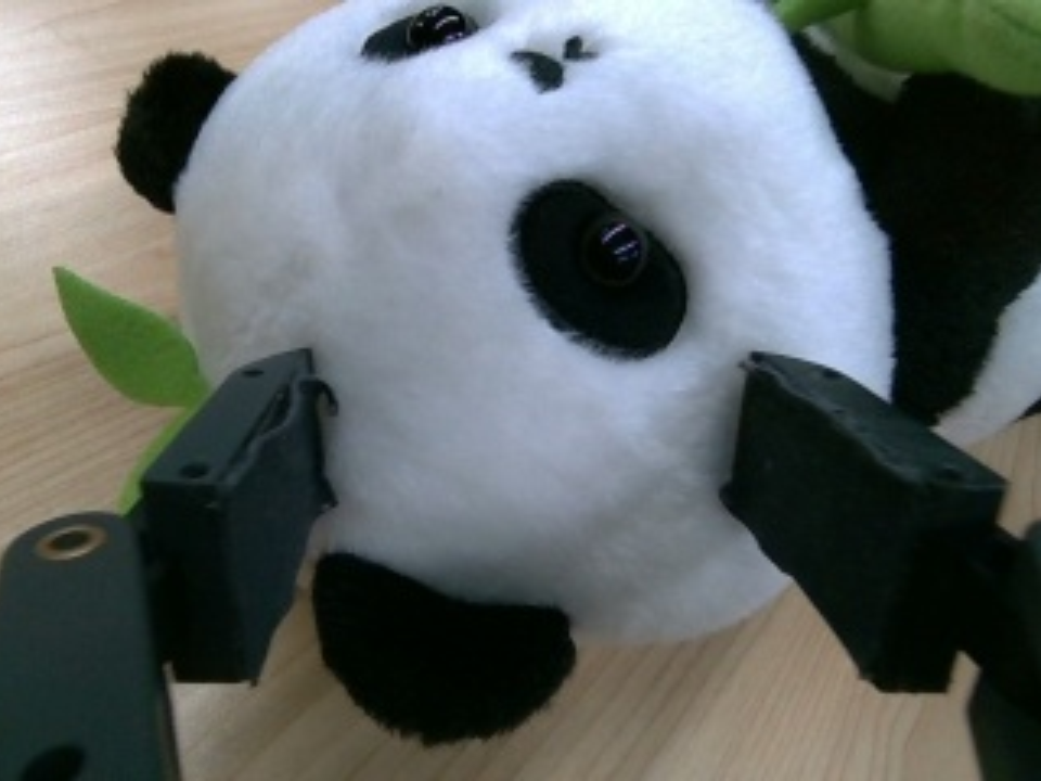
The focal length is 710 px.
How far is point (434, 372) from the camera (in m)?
0.110
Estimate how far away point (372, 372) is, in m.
0.113
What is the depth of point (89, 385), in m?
0.161
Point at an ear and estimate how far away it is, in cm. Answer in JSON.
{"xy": [167, 125], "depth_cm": 13.4}
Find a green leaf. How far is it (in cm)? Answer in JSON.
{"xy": [128, 336], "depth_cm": 12.8}
